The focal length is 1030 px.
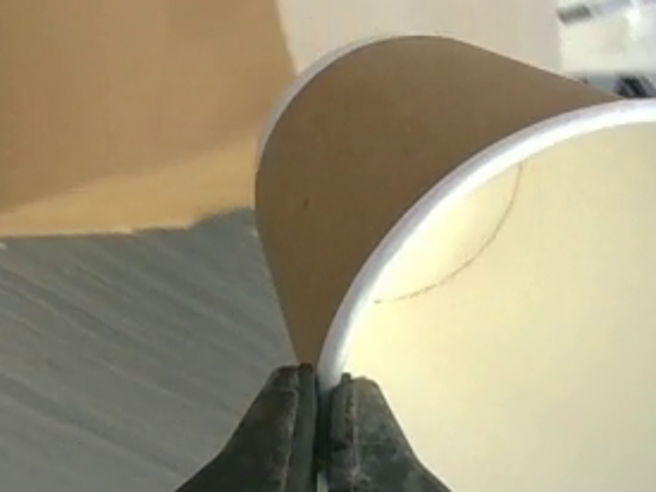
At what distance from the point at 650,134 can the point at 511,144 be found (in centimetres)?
5.4

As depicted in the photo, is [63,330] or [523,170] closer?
[523,170]

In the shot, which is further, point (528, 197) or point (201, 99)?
point (201, 99)

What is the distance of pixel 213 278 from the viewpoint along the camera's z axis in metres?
0.569

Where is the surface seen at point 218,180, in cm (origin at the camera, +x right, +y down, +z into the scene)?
(-3.6, -2.1, 33.7)

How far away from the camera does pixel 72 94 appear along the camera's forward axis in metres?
0.352

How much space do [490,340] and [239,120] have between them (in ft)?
0.344

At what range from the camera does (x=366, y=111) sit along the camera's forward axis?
0.532 ft

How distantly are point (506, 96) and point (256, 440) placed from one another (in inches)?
2.40

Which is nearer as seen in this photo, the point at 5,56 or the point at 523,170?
the point at 523,170

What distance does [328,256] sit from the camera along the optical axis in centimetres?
14.2

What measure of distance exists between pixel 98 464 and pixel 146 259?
0.353ft

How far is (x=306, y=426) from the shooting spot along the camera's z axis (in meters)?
0.115

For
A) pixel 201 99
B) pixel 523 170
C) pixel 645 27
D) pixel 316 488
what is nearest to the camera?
pixel 316 488

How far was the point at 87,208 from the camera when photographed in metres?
0.410

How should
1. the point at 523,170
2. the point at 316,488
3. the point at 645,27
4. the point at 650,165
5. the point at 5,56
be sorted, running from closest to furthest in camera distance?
1. the point at 316,488
2. the point at 650,165
3. the point at 523,170
4. the point at 5,56
5. the point at 645,27

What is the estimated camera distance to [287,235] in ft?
0.533

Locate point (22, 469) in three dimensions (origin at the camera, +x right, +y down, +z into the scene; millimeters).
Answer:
(-144, 105, 484)

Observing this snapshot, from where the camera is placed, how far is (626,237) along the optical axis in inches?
7.37

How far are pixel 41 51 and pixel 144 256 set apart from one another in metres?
0.187

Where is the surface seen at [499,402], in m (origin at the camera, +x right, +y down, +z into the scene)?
(0.033, 0.030, 0.196)

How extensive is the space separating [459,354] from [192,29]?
0.137m

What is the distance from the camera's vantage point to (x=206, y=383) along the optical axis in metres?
0.558
